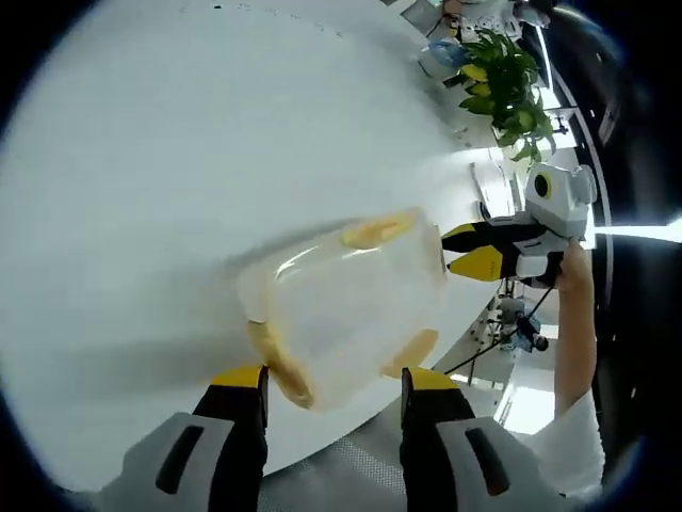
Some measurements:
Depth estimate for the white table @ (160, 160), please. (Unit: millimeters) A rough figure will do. 115 millimeters
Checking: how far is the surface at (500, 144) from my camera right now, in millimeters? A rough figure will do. 414 millimeters
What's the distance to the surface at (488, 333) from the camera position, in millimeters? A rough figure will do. 3060 millimeters
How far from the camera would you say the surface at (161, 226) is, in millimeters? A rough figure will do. 121 millimeters
